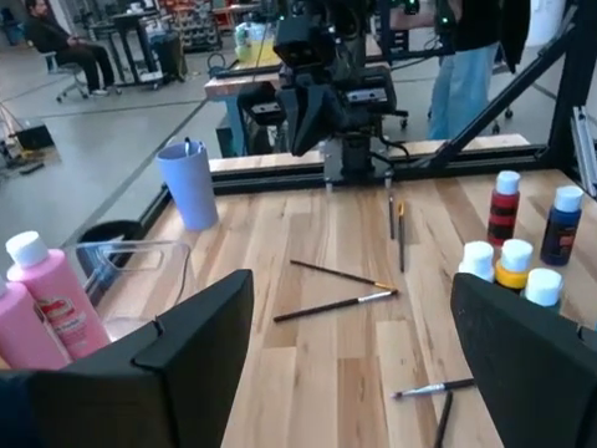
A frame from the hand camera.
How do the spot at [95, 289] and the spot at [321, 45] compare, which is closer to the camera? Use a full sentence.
Of the spot at [95, 289] and the spot at [321, 45], the shallower in depth is the spot at [321, 45].

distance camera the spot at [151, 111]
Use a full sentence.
The z-distance from the camera to the spot at [151, 111] is 4.83 m.

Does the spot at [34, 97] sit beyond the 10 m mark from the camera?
No

